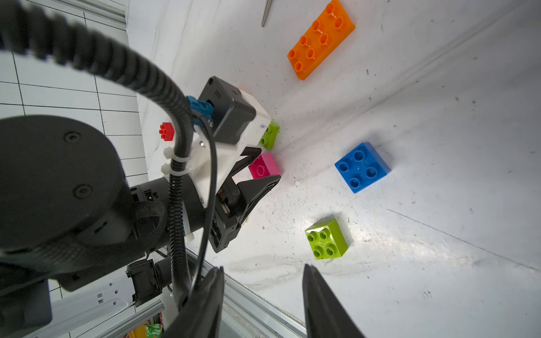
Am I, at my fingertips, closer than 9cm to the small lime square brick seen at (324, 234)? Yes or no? No
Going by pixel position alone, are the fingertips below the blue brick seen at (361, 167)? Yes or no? Yes.
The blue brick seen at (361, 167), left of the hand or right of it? I'd say right.
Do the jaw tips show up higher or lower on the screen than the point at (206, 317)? The jaw tips are higher in the image.
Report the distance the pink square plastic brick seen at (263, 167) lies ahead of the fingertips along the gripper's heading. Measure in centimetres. About 15.6cm along the axis.
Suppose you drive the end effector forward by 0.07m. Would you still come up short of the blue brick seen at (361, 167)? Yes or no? Yes
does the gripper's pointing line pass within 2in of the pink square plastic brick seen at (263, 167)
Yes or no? Yes
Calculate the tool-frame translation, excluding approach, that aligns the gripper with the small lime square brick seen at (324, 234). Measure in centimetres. Move 6.3cm to the right and 5.9cm down.
